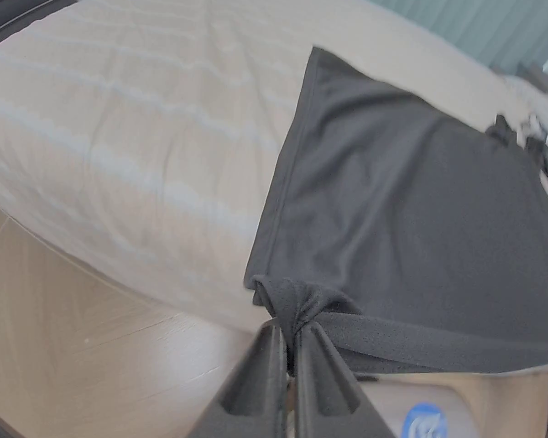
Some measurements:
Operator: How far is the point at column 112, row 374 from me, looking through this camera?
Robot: 16.0 inches
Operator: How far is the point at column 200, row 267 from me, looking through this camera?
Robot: 7.5 inches
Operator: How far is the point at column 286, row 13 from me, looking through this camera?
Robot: 16.1 inches
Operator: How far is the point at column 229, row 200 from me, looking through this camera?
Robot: 6.9 inches
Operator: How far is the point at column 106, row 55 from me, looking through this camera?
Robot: 8.9 inches
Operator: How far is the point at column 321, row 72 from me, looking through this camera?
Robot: 10.9 inches
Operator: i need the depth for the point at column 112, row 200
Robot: 6.8 inches
